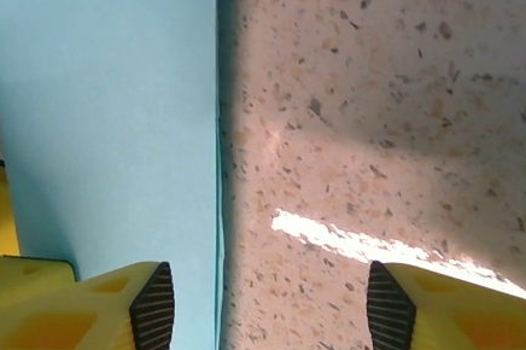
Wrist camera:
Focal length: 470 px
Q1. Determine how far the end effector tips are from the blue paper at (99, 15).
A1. Something like 0.086 m.

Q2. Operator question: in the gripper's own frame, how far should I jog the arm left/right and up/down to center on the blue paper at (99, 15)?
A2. It's 0.047 m left and 0.038 m up in the gripper's frame.

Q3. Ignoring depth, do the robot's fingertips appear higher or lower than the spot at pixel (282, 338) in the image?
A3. The robot's fingertips are higher in the image.

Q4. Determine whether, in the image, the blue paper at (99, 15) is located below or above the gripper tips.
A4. In the image, the blue paper at (99, 15) is above the gripper tips.

